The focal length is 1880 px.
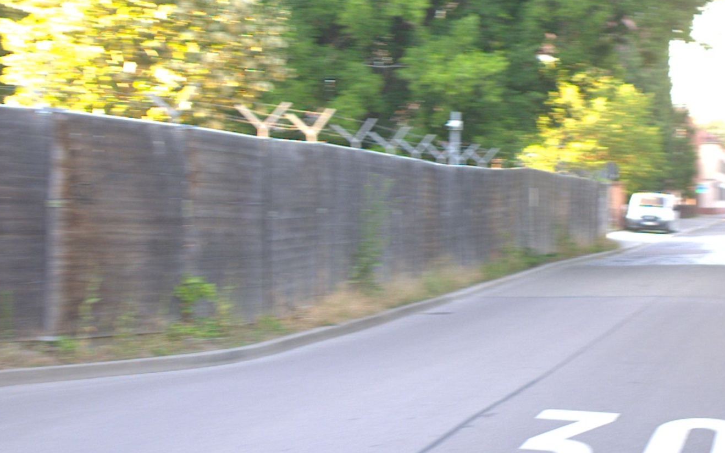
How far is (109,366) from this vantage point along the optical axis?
16.5 m

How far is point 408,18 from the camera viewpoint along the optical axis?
42.4 m

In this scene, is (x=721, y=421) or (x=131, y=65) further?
(x=131, y=65)

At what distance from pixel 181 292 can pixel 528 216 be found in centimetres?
2319

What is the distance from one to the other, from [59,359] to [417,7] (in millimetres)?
26552

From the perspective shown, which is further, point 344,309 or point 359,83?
point 359,83

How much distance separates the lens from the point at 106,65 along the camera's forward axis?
987 inches

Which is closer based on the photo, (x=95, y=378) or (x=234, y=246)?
(x=95, y=378)

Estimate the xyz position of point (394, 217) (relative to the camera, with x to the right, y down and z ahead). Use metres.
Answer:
(0.44, -0.12, 25.44)

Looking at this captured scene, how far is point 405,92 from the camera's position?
43485mm

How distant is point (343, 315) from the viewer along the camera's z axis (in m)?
22.6

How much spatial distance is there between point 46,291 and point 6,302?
437 mm

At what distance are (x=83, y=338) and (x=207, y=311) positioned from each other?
7.54 ft

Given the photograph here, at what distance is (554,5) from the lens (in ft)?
131

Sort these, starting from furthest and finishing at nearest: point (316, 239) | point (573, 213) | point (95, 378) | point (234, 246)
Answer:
point (573, 213) → point (316, 239) → point (234, 246) → point (95, 378)

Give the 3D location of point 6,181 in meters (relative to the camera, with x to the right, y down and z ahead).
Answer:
(-3.09, -0.39, 16.29)

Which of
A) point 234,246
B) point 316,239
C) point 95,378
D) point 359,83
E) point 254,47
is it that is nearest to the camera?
point 95,378

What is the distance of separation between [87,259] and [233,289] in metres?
2.90

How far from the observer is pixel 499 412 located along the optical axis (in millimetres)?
13284

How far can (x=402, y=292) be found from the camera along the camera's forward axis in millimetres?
26530

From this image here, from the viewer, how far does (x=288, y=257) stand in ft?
69.9

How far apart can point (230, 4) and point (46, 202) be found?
8.72 meters

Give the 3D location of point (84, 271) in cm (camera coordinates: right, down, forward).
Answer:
(-252, 41, 1708)
